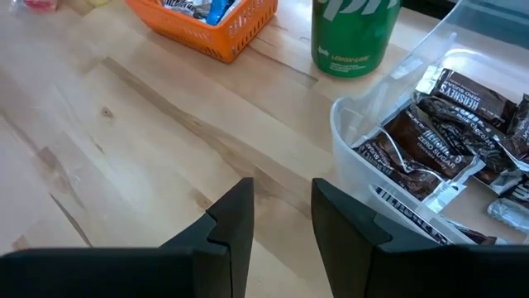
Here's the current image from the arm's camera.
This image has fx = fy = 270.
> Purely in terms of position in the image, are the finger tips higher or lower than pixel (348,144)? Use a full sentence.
In the image, the finger tips appear lower than pixel (348,144).
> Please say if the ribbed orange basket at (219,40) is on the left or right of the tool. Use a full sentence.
In the photo, the ribbed orange basket is found to the left of the gripper.
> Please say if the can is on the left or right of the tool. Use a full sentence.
In the photo, the can is found to the right of the gripper.
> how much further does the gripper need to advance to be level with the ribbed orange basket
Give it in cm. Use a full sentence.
In the gripper's forward direction, the gap from the tips to the ribbed orange basket measures 15.8 centimetres.
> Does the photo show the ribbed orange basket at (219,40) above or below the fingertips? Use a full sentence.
The ribbed orange basket at (219,40) appears above the fingertips in the photo.
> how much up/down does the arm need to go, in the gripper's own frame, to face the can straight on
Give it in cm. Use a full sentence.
In end-effector coordinates, the vertical delta from the gripper's pointing axis to the can is 7.1 centimetres up.
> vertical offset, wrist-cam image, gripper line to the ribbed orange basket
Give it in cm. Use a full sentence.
Looking through the wrist camera, the vertical separation between the gripper's forward line and the ribbed orange basket is 6.0 centimetres up.
